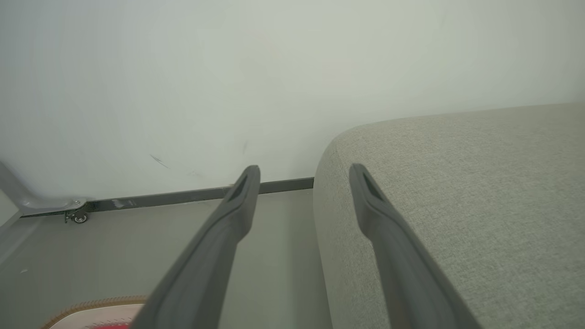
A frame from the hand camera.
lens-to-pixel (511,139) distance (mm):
286
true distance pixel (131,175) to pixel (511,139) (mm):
922
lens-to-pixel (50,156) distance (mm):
663
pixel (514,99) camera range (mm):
657
